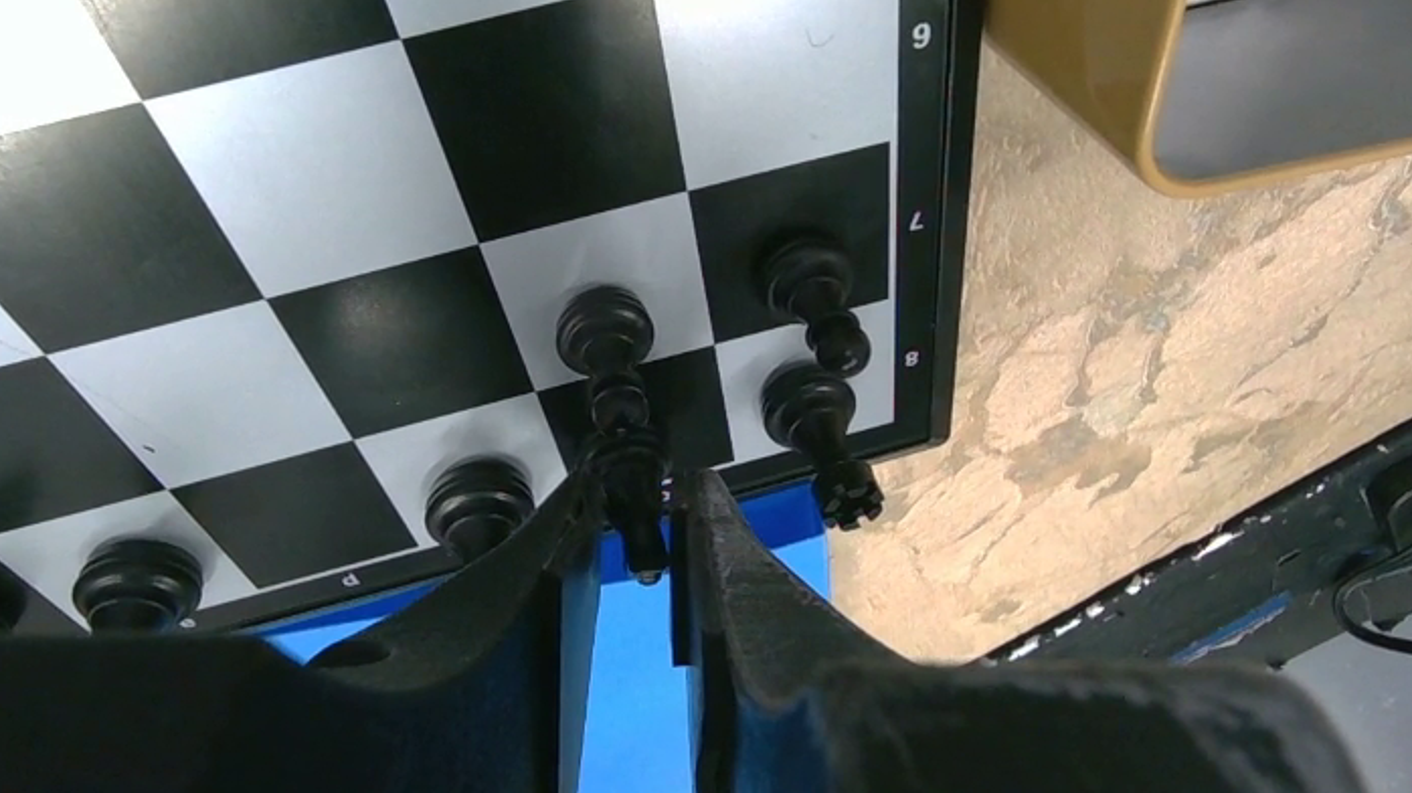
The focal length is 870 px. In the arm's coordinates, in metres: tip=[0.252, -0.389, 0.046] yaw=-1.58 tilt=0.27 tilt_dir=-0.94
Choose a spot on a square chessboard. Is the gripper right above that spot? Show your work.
Square chessboard: at (280, 104)
Where the gripper would land: (649, 487)
Offset right in the image ≈ -0.043 m
Offset up in the image ≈ 0.068 m
Image right, in the arm's axes = (cos(yaw), sin(yaw)) = (cos(-1.58), sin(-1.58)) = (-0.009, -1.000)
Image up, in the arm's axes = (-sin(yaw), cos(yaw)) = (1.000, -0.009)
Move = offset right × image right + offset up × image up = -0.043 × (-0.009, -1.000) + 0.068 × (1.000, -0.009) = (0.068, 0.042) m
New position = tip + move = (0.252, -0.389) + (0.068, 0.042) = (0.320, -0.347) m
Distance to move = √(0.068² + 0.042²) = 0.080 m
Lined up (within 0.02 m)? 0.080 ≥ 0.02, so no
